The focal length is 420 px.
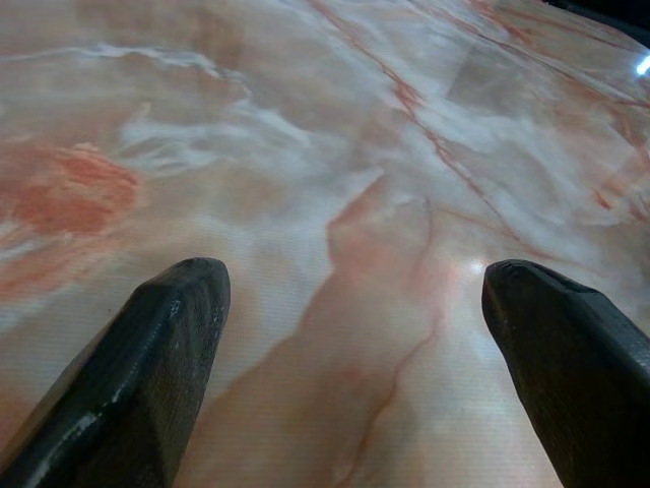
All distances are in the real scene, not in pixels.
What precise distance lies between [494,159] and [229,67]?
0.534ft

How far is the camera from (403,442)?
0.113m

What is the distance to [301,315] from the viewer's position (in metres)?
0.132

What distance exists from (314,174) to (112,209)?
83mm

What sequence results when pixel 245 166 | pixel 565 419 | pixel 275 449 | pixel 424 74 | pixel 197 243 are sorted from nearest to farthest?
pixel 565 419 → pixel 275 449 → pixel 197 243 → pixel 245 166 → pixel 424 74

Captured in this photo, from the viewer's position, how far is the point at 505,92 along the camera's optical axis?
1.108 feet

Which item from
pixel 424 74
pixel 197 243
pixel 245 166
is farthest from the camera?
pixel 424 74

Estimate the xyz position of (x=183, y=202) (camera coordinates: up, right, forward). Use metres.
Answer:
(0.014, -0.054, 0.150)

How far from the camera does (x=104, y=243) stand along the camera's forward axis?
128 millimetres

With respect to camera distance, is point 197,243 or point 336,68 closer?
point 197,243

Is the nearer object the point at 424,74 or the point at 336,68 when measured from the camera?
the point at 336,68

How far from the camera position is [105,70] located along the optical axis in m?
0.191

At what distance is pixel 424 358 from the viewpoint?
134 millimetres

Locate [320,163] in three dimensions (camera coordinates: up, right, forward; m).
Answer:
(0.036, -0.005, 0.191)

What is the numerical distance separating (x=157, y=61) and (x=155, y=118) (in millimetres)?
52

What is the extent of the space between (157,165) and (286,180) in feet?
0.168

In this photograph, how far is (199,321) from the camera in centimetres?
8.2

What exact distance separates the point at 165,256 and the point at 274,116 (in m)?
0.105

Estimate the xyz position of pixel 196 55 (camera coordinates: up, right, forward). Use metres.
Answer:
(0.103, -0.074, 0.226)

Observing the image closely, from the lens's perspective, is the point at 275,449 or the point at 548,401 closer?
the point at 548,401

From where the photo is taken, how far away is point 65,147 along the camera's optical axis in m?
0.151

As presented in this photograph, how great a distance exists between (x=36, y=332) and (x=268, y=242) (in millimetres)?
73

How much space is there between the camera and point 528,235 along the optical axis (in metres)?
0.202
